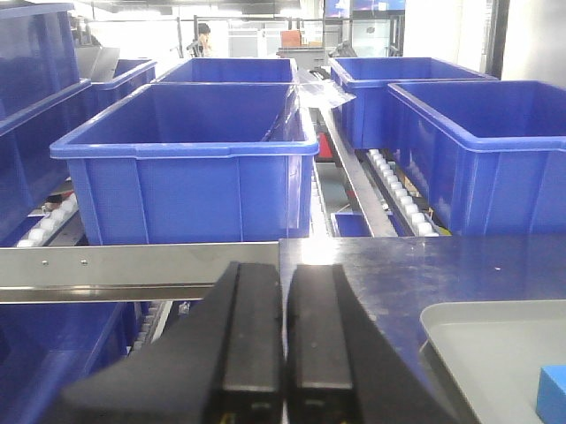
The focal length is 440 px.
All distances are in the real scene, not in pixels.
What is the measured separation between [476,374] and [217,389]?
12.82 inches

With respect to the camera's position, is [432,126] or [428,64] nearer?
[432,126]

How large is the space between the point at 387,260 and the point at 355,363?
0.467 m

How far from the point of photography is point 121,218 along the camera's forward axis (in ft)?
1.981

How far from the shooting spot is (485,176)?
0.578 metres

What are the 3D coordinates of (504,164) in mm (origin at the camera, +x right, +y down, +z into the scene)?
(301, -37, 570)

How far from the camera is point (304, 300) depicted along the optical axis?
0.098 metres

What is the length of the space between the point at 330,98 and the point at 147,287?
1.445 ft

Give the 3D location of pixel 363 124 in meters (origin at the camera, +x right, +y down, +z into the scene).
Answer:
(0.212, -0.158, 1.003)

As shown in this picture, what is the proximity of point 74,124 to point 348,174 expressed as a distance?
55.8cm

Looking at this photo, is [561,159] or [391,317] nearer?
[391,317]

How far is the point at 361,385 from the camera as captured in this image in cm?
7.3

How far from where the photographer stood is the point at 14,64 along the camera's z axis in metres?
0.710

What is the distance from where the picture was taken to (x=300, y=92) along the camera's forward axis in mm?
831

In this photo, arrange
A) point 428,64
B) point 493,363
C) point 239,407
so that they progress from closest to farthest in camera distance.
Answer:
point 239,407
point 493,363
point 428,64

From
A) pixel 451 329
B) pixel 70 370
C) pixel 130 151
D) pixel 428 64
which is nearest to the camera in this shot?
pixel 451 329

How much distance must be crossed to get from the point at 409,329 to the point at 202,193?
313 millimetres

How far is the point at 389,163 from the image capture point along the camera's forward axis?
3.144 ft

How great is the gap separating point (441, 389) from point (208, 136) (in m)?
0.754

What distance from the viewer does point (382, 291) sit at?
460mm

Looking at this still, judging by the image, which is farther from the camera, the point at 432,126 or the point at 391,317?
the point at 432,126

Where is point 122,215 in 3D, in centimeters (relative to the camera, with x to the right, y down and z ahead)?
(-20.3, 3.1, 60.1)

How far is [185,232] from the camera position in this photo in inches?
24.20
